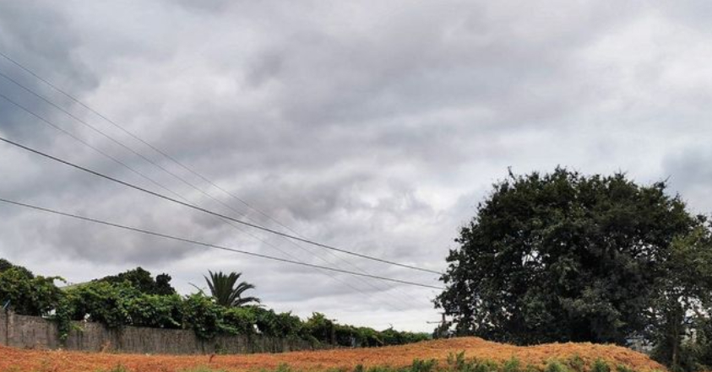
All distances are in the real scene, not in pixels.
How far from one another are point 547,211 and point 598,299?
568cm

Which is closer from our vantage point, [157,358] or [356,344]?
[157,358]

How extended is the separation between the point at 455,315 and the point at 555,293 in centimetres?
752

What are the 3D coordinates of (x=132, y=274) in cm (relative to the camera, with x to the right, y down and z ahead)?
(-1800, 714, 5594)

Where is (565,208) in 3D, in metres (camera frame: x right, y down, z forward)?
(11.67, 1.27, 37.78)

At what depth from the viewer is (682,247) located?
106 feet

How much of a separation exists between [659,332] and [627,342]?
206 cm

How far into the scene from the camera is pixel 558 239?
1439 inches

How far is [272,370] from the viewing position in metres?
16.4

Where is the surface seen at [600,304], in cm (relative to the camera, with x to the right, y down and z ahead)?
(1191, 577, 3312)

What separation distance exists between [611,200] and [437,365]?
21.7 meters

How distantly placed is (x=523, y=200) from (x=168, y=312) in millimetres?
20060

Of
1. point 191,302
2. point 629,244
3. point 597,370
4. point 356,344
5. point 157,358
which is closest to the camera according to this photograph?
point 157,358

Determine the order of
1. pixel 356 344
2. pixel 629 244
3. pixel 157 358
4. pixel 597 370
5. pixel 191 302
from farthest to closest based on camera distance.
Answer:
pixel 356 344 > pixel 629 244 > pixel 191 302 > pixel 597 370 > pixel 157 358

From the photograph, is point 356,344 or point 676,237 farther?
point 356,344

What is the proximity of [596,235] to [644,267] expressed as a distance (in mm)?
2906

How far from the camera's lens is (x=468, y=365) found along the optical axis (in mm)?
19602

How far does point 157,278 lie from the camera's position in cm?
6037

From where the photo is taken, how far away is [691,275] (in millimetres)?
32145

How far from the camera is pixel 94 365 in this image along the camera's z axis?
17.2 m

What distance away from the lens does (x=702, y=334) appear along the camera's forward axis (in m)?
32.4

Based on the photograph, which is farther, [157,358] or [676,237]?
[676,237]

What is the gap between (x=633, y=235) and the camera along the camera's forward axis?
36.4 meters
